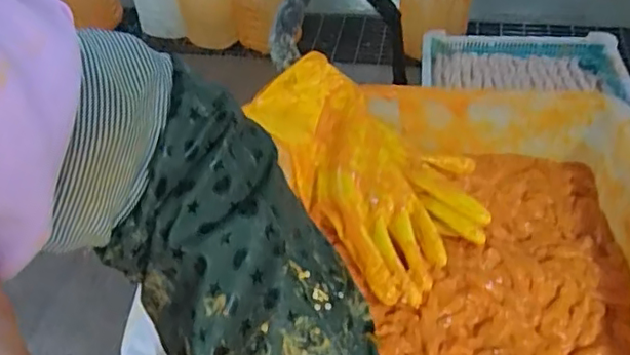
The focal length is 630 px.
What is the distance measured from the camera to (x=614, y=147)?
2.444 ft

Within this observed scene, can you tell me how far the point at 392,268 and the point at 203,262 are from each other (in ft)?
1.146

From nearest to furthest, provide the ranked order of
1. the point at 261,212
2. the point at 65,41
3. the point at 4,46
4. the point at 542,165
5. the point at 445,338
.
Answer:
the point at 4,46, the point at 65,41, the point at 261,212, the point at 445,338, the point at 542,165

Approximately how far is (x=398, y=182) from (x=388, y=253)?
85mm

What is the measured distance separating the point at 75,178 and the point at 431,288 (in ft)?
1.359

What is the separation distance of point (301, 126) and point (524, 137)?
0.951 ft

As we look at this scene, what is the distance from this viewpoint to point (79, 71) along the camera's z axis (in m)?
0.300

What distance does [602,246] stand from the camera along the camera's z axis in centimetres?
67.6

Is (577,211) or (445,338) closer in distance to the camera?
(445,338)

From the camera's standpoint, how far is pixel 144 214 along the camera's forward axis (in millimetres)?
324

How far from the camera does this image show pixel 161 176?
1.042 ft

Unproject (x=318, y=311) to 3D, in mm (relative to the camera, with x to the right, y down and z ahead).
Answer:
(2, 69, 325)

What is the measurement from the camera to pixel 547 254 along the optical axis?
0.662 meters

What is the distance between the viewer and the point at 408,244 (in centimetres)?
64.8

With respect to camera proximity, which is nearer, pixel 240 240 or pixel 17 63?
pixel 17 63

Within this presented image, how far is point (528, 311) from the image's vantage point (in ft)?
2.019

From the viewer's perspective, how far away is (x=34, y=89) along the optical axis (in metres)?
0.275

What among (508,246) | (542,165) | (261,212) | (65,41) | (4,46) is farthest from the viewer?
(542,165)

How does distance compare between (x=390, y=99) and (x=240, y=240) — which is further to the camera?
(x=390, y=99)

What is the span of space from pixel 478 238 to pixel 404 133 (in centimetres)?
21.1

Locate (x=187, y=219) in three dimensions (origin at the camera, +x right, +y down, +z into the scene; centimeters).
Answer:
(-6.5, 2.1, 31.9)

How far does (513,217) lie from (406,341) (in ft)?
0.688

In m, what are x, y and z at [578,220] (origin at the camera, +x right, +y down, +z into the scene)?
(0.297, 0.048, 0.714)
